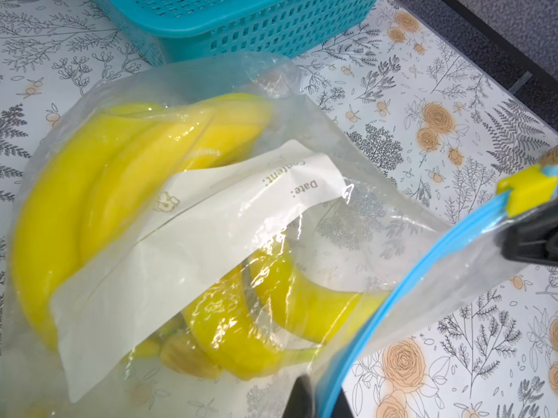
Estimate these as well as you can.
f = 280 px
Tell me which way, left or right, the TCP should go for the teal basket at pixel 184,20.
Hmm, left.

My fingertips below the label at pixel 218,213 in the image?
Yes.

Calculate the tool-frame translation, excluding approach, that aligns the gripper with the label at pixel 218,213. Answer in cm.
Aligning the claw with the label at pixel 218,213 in the end effector's frame takes 4.3 centimeters to the left and 3.6 centimeters up.

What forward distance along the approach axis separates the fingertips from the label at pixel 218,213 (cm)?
Roughly 5.6 centimeters.

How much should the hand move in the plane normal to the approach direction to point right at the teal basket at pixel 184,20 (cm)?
Move the gripper 8.3 centimeters to the left and 11.9 centimeters up.

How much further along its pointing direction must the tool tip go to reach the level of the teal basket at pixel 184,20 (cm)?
I'd say 15.6 centimeters.

